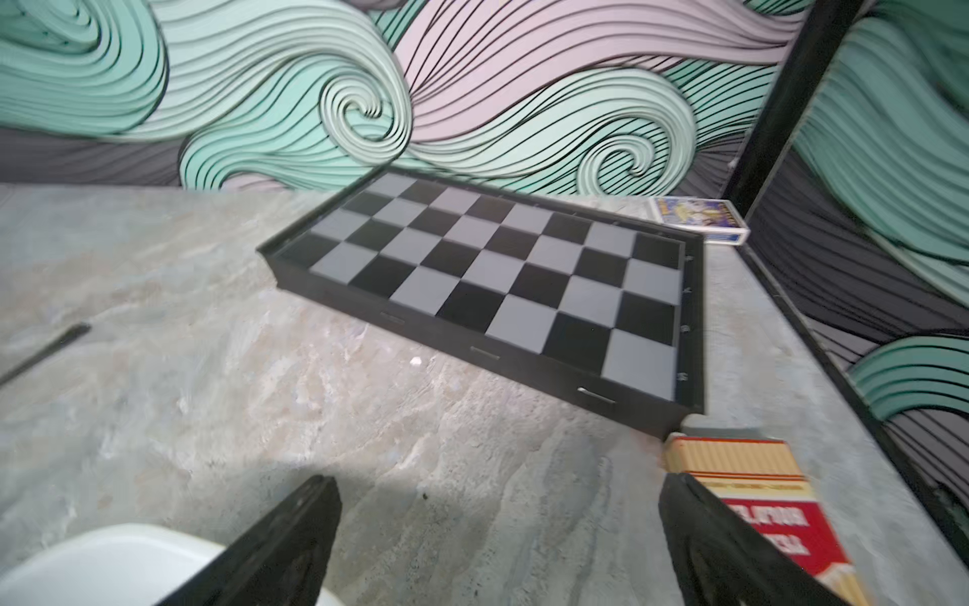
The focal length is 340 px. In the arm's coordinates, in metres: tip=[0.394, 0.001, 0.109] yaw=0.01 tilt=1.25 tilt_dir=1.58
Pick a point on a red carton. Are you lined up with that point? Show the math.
Red carton: pixel (760, 489)
Where the gripper would land, going straight down: (492, 570)
Offset right in the picture ≈ 0.141 m
Offset up in the picture ≈ 0.031 m
Picture right, in the arm's axes = (cos(yaw), sin(yaw)) = (cos(0.01), sin(0.01)) = (1.000, 0.010)
Picture up, in the arm's axes = (-sin(yaw), cos(yaw)) = (-0.010, 1.000)
Move = offset right × picture right + offset up × picture up = 0.141 × (1.000, 0.010) + 0.031 × (-0.010, 1.000) = (0.141, 0.032) m
Target = tip + move = (0.394, 0.001) + (0.141, 0.032) = (0.535, 0.033) m
Distance to move = √(0.141² + 0.032²) = 0.145 m
Lined up (within 0.02 m)? 0.145 ≥ 0.02, so no
